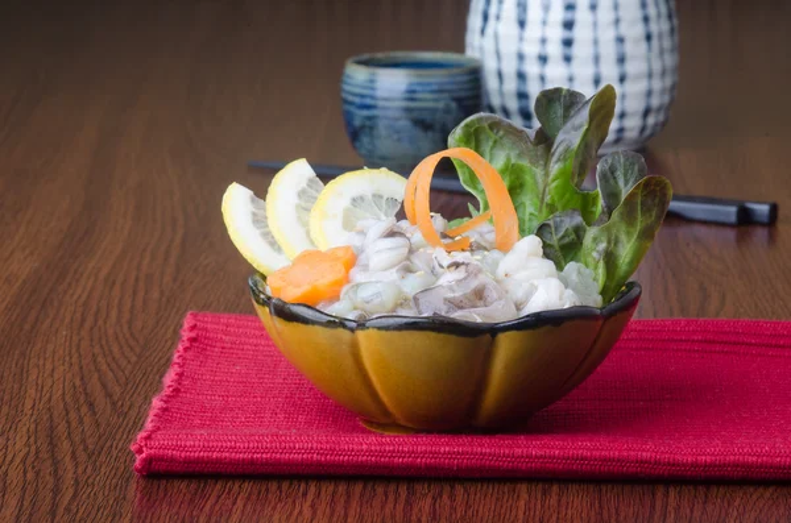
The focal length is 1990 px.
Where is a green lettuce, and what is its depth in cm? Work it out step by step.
Location: (559, 183)
Opposite edges: (475, 115), (646, 249)
Size in the image = √((646 − 475)² + (249 − 115)²) = 217 px
Physical size ≈ 7.4 cm
Distance = focal length × physical size / size in the image = 1990 × 7.4 / 217 = 67.9 cm
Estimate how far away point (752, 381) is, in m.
0.69
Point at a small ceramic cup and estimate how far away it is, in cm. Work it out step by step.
Location: (406, 104)
Opposite edges: (347, 129), (480, 73)
Size in the image = √((480 − 347)² + (129 − 73)²) = 144 px
Physical size ≈ 7.5 cm
Distance = focal length × physical size / size in the image = 1990 × 7.5 / 144 = 103.6 cm
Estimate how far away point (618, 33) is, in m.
1.05
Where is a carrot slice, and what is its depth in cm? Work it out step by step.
Location: (489, 187)
Opposite edges: (410, 179), (518, 220)
Size in the image = √((518 − 410)² + (220 − 179)²) = 116 px
Physical size ≈ 3.8 cm
Distance = focal length × physical size / size in the image = 1990 × 3.8 / 116 = 65.2 cm
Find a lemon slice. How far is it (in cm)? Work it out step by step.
Location: (353, 204)
Opposite edges: (310, 232), (400, 175)
Size in the image = √((400 − 310)² + (232 − 175)²) = 107 px
Physical size ≈ 3.7 cm
Distance = focal length × physical size / size in the image = 1990 × 3.7 / 107 = 68.8 cm
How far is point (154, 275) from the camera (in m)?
0.86
